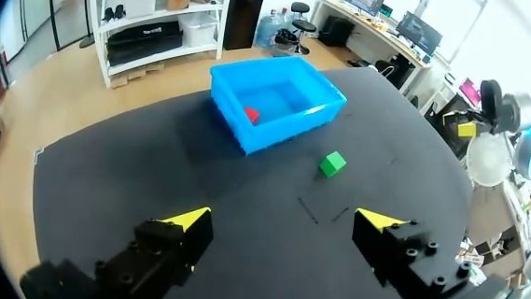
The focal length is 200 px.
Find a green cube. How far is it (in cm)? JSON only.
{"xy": [334, 163], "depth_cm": 32.4}
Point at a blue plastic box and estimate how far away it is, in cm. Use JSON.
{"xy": [295, 100], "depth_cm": 44.2}
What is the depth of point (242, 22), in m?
1.700
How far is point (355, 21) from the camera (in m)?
2.511
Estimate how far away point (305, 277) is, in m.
0.218
